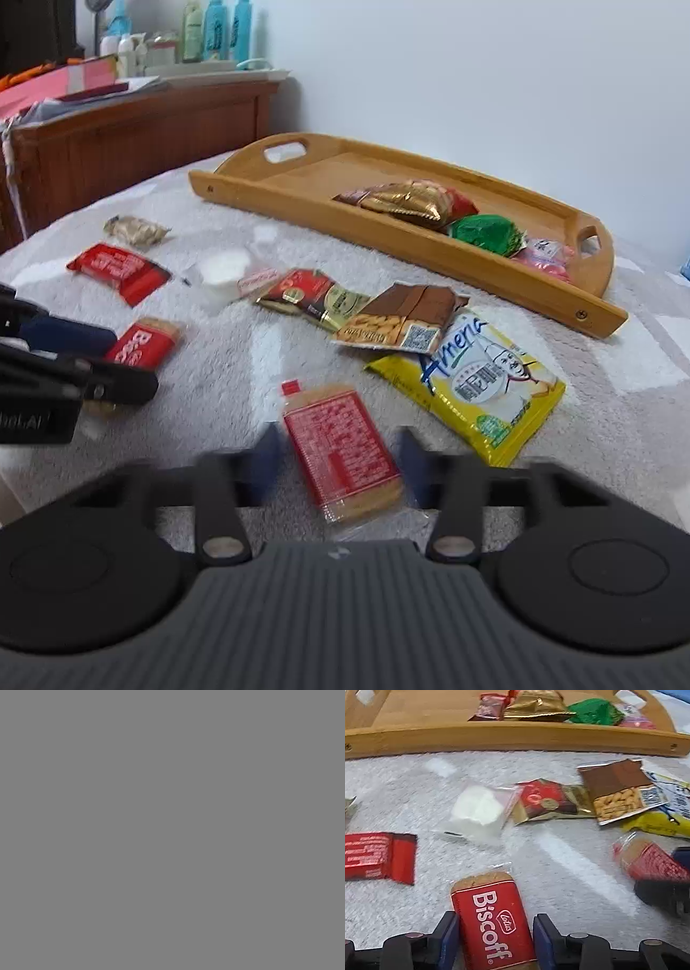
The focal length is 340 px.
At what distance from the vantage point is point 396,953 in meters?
0.084

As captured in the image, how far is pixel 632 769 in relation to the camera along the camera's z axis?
0.822ft

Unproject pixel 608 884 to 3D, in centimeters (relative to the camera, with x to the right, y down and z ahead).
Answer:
(5.6, 3.4, 20.2)

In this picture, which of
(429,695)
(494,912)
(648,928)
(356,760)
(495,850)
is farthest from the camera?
(429,695)

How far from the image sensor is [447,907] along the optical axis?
17.7 centimetres

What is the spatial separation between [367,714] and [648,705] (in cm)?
32.3

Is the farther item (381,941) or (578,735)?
(578,735)

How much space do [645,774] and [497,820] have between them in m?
0.138

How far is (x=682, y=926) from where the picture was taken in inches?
7.25

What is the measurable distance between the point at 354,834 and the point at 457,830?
0.063 metres

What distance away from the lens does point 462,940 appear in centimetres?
14.2

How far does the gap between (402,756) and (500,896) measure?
182 mm

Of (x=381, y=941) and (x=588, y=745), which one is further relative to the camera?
(x=588, y=745)

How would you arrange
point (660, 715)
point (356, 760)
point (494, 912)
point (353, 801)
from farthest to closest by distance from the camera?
1. point (660, 715)
2. point (356, 760)
3. point (353, 801)
4. point (494, 912)

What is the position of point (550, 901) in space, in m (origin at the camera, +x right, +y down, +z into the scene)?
(0.019, 0.041, 0.188)

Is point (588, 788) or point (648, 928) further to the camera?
point (588, 788)

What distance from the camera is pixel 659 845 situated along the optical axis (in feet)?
0.744

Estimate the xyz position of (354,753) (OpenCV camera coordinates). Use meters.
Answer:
(-0.142, -0.069, 0.267)

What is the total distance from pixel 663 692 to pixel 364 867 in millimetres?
715

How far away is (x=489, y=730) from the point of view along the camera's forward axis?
279mm

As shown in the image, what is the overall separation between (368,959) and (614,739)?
28.6cm

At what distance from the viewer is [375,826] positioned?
21.3cm

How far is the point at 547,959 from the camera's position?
0.103 meters
